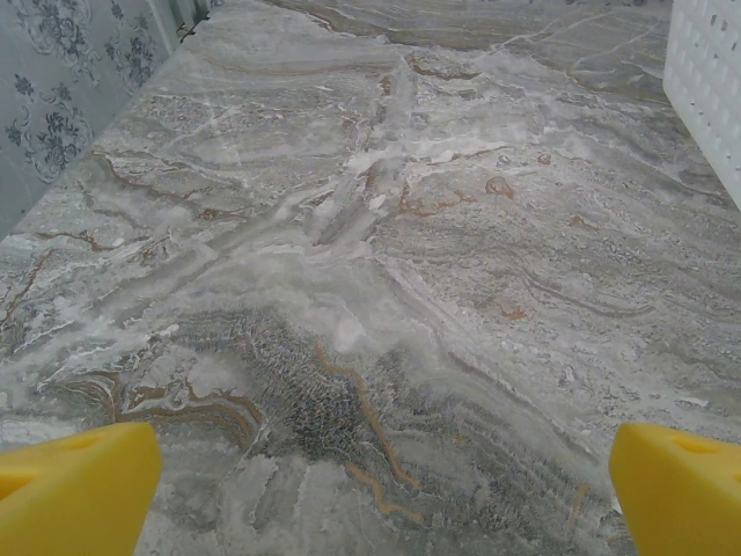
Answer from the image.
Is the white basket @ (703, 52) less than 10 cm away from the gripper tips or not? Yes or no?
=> No
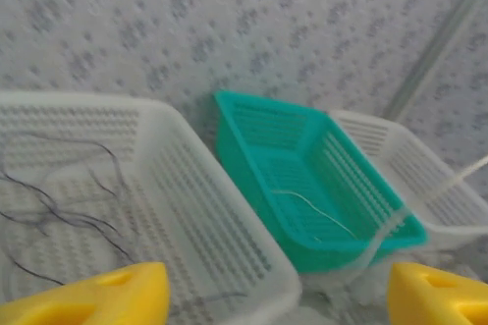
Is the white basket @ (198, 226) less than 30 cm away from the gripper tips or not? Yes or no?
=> No
